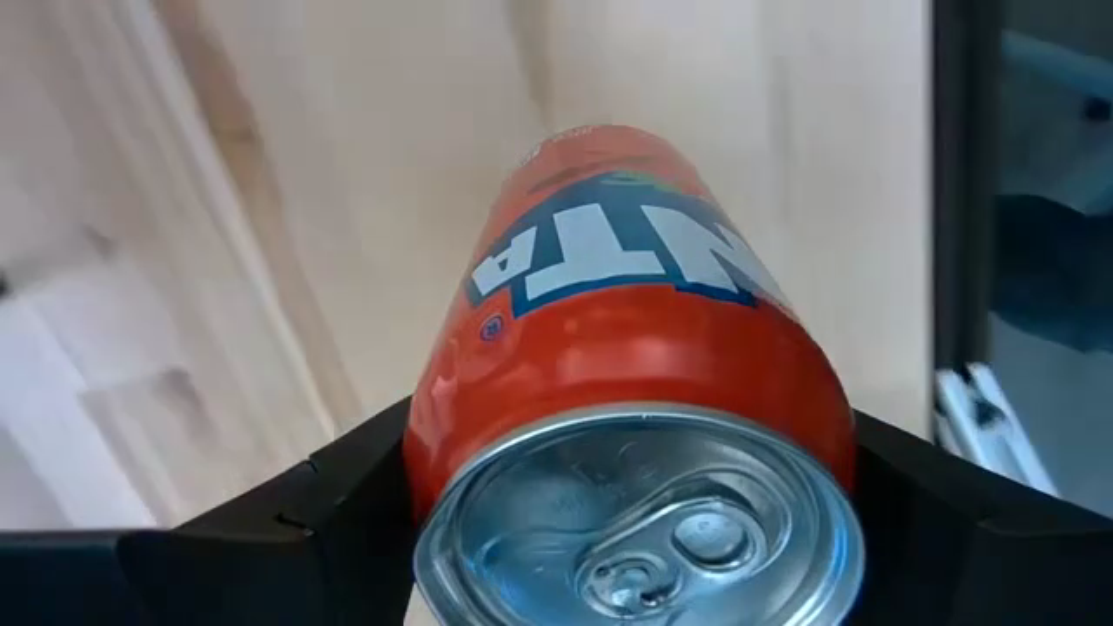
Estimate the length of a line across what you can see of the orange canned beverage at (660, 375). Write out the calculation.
True span ≈ 5.8 cm
Edge pixels: (421, 375), (837, 375)
Apparent span = 837 − 421 = 416 px
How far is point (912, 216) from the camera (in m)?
0.200
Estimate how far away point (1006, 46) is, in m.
0.181
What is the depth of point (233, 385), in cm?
21.2
